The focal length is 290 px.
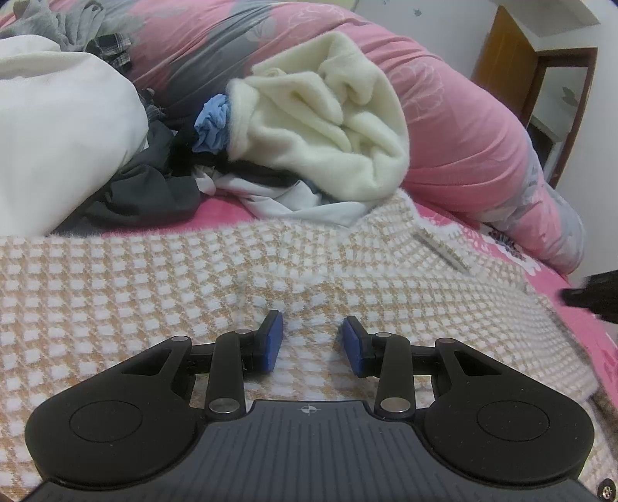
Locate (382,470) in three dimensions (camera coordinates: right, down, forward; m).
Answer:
(0.014, 0.041, 0.042)

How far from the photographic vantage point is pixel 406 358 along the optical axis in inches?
3.34

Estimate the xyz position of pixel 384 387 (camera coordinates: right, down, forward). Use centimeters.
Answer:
(2.0, 3.6, 7.0)

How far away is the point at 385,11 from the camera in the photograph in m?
1.582

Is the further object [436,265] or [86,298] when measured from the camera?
[436,265]

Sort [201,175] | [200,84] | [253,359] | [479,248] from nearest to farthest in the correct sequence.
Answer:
[253,359] → [201,175] → [200,84] → [479,248]

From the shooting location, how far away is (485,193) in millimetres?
473

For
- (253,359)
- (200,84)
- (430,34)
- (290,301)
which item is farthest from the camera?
(430,34)

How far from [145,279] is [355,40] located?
15.91 inches

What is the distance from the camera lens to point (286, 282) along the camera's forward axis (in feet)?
0.539

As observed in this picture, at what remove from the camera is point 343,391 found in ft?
0.416

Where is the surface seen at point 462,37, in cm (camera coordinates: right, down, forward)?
(115.4, -163.1, 149.9)

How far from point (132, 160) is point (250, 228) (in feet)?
0.404

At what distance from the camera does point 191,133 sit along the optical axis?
0.236m

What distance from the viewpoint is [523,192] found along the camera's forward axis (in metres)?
0.508

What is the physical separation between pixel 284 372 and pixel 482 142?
48.5 cm

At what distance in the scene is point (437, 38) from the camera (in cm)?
157.4

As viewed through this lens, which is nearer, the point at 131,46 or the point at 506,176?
the point at 131,46

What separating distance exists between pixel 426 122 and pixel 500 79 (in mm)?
2001

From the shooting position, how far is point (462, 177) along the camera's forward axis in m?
0.445

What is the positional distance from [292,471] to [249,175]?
0.268 m

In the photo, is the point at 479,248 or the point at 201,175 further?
the point at 479,248

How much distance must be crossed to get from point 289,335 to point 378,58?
1.274 feet
